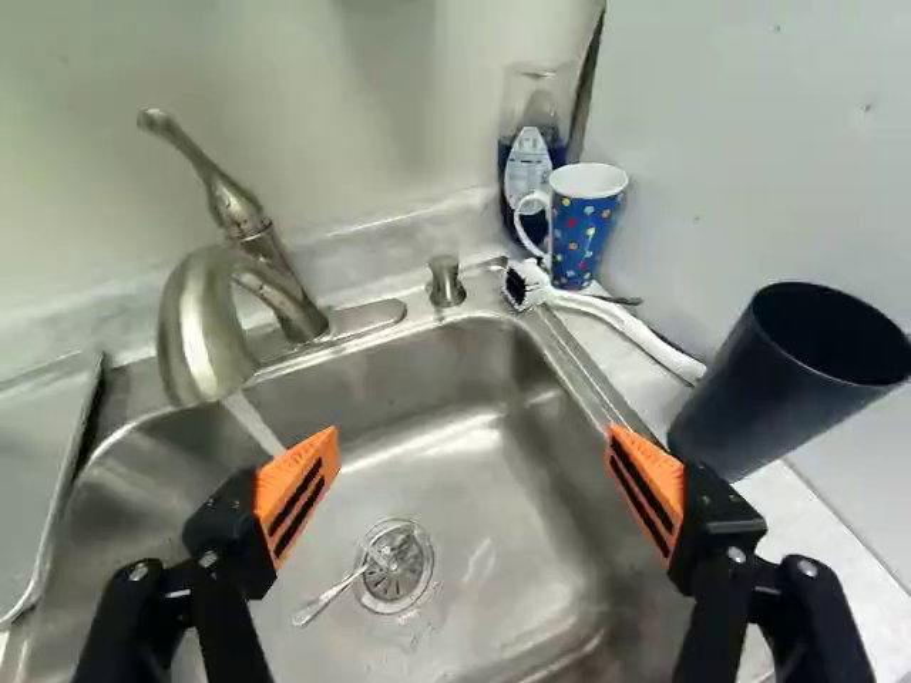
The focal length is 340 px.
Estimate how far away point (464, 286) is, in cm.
51.3
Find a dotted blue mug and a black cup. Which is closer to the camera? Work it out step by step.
Dotted blue mug: at (584, 199), depth: about 37.8 cm
Black cup: at (812, 355), depth: about 24.4 cm
Comparison: 24.4 < 37.8
Closer: black cup
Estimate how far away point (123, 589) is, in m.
0.093
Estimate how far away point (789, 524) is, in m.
0.281
